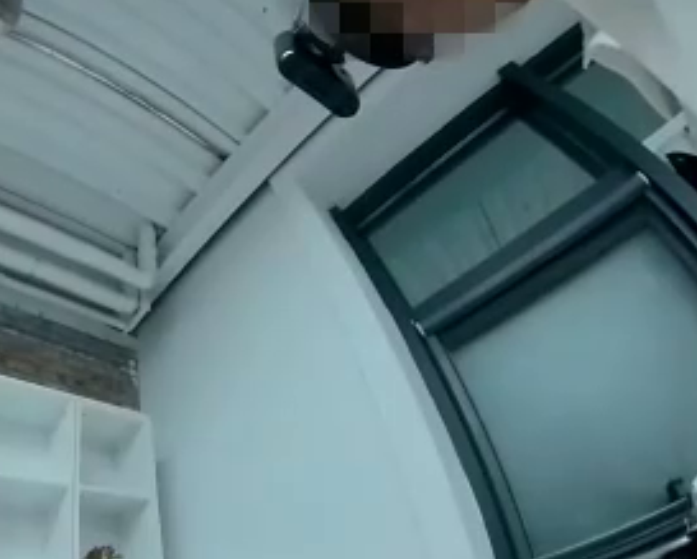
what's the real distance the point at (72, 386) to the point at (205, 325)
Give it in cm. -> 65.0 centimetres.
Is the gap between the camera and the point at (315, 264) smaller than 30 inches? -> No.
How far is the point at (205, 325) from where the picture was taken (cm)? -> 153.7 centimetres.
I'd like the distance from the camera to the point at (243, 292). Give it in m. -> 1.492 metres.
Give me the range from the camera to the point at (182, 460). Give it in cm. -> 123.7 centimetres.
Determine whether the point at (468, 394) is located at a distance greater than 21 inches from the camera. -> Yes.
